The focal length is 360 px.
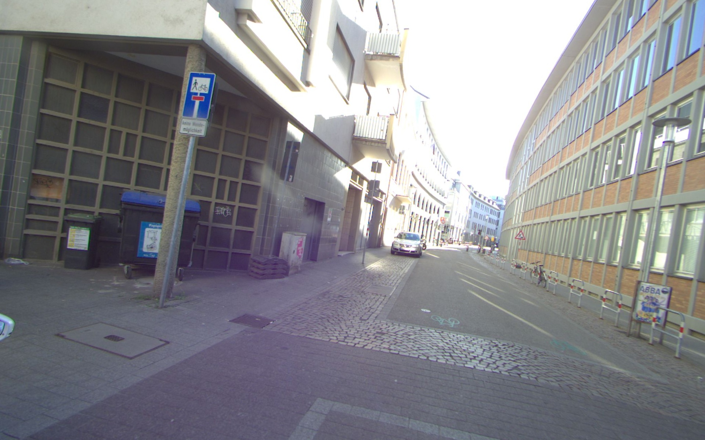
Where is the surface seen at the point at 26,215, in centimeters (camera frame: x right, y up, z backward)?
(-562, 23, -622)

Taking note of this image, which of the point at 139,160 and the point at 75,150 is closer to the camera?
the point at 75,150

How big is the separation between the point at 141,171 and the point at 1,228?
2.28 meters

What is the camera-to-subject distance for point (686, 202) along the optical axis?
10111 millimetres

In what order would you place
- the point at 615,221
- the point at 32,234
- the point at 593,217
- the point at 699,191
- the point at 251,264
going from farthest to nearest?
the point at 593,217 > the point at 615,221 > the point at 699,191 > the point at 251,264 > the point at 32,234

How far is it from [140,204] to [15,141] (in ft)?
7.47

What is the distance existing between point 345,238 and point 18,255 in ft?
41.3

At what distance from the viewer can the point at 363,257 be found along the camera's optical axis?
1705 centimetres

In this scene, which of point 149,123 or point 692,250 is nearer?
point 149,123

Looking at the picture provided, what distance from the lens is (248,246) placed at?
8281 millimetres

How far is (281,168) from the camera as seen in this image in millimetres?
8428

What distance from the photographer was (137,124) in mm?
6926

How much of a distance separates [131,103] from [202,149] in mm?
1436

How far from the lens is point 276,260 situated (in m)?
8.17

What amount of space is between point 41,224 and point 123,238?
67.1 inches

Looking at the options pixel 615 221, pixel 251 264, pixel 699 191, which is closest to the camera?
pixel 251 264

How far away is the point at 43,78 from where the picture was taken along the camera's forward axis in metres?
6.15

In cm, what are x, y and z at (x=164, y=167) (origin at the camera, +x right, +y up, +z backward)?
(-376, 120, -720)

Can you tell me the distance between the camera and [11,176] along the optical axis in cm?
606

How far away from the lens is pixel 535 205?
2871cm

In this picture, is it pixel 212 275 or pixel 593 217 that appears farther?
pixel 593 217

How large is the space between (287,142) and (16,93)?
15.6 ft

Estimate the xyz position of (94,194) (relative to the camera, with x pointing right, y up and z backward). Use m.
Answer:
(-4.82, 0.64, -6.72)
